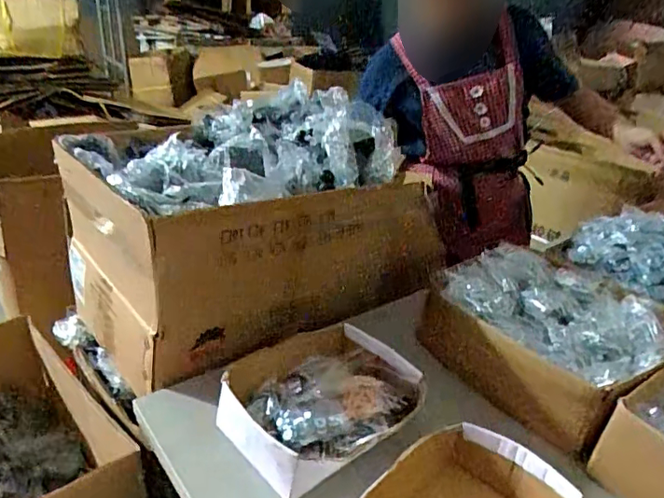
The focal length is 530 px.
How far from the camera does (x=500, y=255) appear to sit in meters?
0.898

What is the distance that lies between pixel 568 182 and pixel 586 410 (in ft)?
4.120

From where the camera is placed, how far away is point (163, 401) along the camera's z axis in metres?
0.753

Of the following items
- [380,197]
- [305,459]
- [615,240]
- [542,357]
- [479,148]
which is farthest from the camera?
[479,148]

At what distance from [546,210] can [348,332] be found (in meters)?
1.316

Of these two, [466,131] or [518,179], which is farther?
[518,179]

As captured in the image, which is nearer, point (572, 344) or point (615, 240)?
point (572, 344)

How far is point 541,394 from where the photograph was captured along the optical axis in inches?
28.20

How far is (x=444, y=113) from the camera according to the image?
4.126 ft

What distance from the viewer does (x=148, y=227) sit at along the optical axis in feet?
2.258

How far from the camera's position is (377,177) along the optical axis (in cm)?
86.0

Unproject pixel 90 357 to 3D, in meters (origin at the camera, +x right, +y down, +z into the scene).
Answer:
(-0.430, 0.194, 0.943)

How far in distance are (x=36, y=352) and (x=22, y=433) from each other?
0.145m

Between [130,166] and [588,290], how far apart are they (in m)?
0.755

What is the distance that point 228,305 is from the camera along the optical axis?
31.05 inches

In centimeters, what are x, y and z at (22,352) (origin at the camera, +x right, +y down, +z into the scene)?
(-58.2, 19.6, 99.4)

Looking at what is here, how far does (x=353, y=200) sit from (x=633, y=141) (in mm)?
908

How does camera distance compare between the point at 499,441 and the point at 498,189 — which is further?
the point at 498,189

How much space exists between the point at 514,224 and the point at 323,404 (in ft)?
3.600

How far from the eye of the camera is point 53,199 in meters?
1.070

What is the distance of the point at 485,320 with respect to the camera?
0.754 metres

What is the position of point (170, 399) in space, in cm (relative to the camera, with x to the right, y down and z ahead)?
(-23.0, 21.4, 75.4)

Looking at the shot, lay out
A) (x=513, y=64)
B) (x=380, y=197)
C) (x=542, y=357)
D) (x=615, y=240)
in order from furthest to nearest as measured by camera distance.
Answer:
(x=513, y=64)
(x=615, y=240)
(x=380, y=197)
(x=542, y=357)
